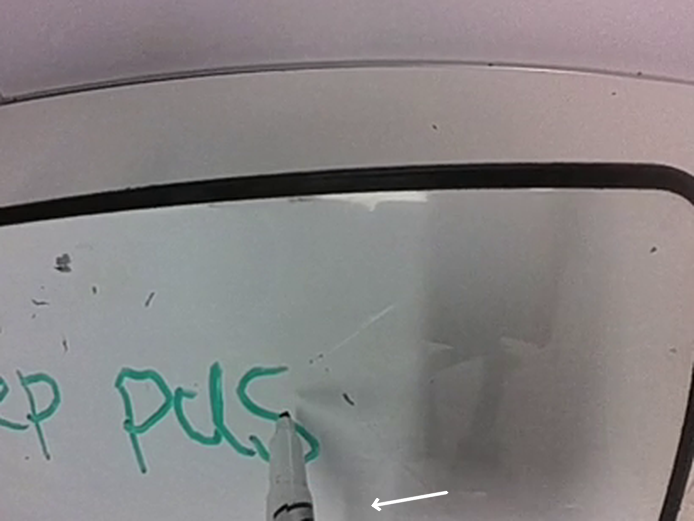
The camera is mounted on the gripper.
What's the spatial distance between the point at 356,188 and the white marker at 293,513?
75 mm
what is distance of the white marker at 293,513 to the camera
107 mm
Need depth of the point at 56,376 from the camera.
172 mm
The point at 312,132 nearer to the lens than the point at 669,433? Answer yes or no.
No
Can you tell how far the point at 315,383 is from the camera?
156 mm
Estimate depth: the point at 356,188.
139 mm
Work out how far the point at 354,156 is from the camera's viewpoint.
464 mm
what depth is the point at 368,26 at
566 mm
